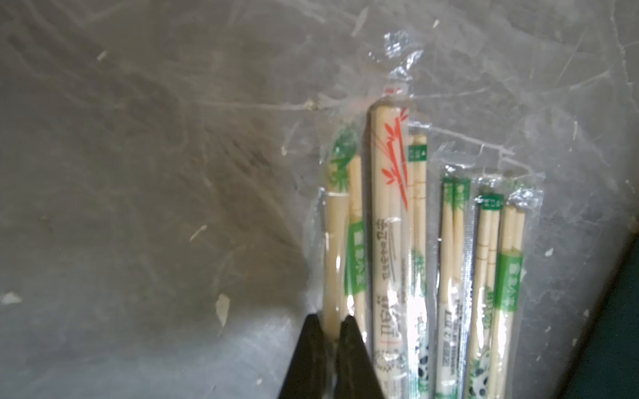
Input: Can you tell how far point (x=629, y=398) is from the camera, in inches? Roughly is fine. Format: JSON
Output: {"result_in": 6}
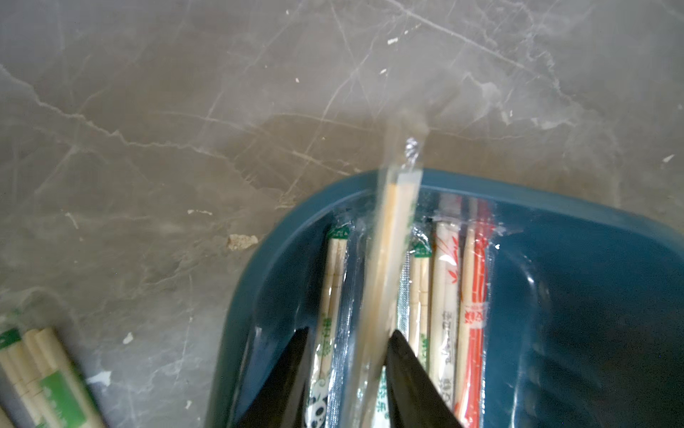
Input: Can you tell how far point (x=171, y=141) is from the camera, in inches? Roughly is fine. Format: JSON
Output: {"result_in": 5}
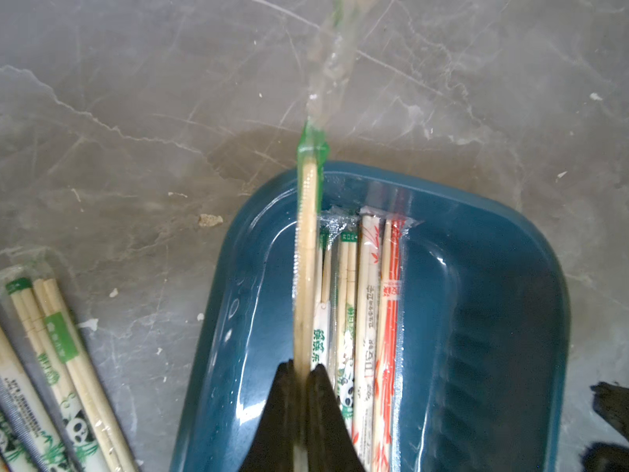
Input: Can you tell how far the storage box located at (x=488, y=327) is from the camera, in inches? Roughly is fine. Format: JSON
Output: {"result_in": 6}
